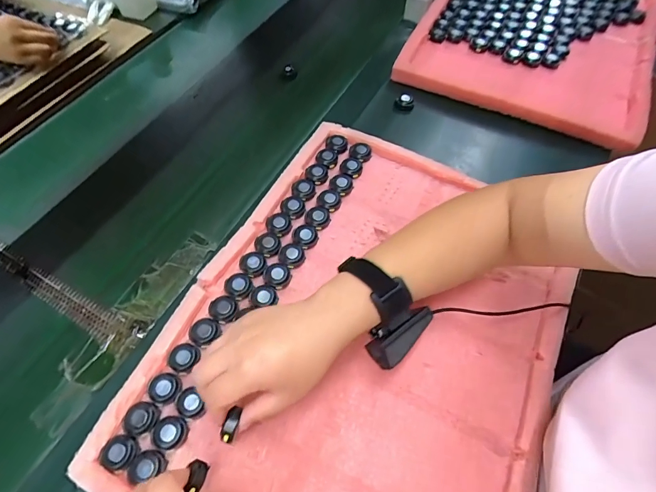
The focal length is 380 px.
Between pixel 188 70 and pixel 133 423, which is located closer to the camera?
pixel 133 423

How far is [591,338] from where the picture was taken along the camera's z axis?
55.1cm

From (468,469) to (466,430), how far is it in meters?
0.033

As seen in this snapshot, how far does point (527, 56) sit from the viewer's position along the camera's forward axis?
656mm

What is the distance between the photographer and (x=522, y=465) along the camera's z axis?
0.341 meters

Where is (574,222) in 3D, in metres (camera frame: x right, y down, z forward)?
(0.211, -0.020, 0.326)

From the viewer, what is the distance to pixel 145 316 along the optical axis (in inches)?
17.41

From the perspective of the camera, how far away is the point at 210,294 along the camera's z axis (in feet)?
1.398

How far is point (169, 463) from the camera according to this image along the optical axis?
13.45 inches

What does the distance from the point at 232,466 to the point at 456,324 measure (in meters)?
0.263

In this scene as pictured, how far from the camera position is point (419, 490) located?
0.342 metres

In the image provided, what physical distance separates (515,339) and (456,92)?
408 mm

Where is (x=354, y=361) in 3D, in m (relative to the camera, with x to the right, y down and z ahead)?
(0.028, 0.121, 0.397)

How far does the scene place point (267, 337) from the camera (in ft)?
1.000

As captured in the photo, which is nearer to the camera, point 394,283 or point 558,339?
point 394,283

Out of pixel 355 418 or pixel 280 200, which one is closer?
pixel 355 418

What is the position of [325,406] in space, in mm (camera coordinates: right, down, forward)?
(-2, 158, 373)

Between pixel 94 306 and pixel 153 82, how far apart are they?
0.612m

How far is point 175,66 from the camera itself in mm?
875

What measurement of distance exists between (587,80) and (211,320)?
706 mm

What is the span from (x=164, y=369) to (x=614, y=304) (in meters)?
0.581

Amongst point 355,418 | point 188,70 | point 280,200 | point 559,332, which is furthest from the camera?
point 188,70

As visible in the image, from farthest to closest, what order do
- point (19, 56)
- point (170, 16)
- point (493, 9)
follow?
point (170, 16) > point (493, 9) > point (19, 56)
